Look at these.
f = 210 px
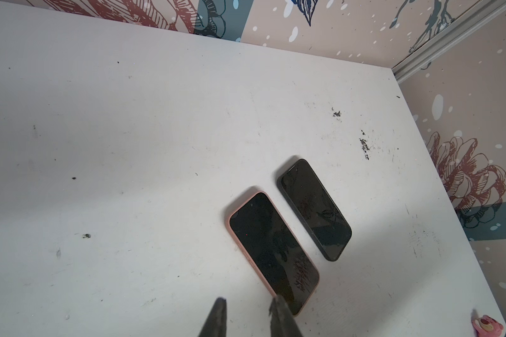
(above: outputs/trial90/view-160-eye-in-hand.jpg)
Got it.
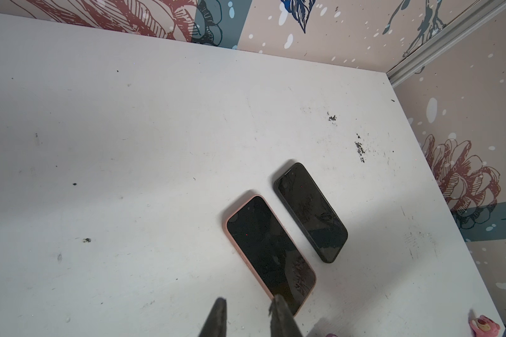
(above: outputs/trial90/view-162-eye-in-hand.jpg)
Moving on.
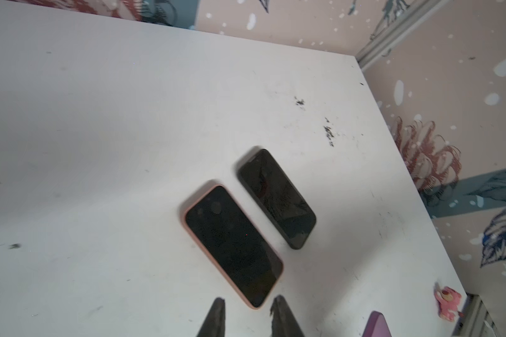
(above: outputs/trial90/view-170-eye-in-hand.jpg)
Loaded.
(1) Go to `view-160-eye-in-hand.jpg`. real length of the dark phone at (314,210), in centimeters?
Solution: 15.1
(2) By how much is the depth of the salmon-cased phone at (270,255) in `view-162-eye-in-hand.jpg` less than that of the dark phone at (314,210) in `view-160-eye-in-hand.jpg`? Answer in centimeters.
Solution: 5.0
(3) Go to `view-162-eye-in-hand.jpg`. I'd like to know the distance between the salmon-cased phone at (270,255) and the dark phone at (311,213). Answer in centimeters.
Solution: 10.2
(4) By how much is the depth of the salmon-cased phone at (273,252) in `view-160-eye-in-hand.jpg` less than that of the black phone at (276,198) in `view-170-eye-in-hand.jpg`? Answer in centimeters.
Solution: 5.2
